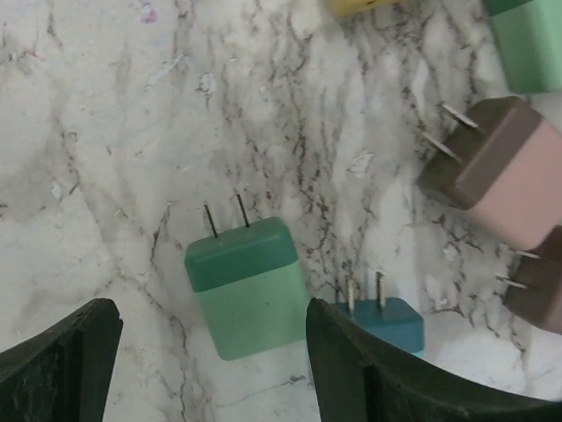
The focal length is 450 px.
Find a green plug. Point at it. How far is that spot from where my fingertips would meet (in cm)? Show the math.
Where the fingertips would meet: at (209, 308), depth ~ 14.9 cm
Green plug: at (243, 261), depth ~ 16.4 cm
Ahead = object depth - fingertip depth = 16.4 - 14.9 = 1.5 cm
Right of the fingertips ~ 1.2 cm
Down from the fingertips ~ -1.5 cm
Straight-line distance = sqrt(ahead**2 + right**2 + down**2) = sqrt(1.5**2 + 1.2**2 + (-1.5)**2) = 2.4 cm
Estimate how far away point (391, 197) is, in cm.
18.6
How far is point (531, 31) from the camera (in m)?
0.15
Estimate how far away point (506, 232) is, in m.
0.17
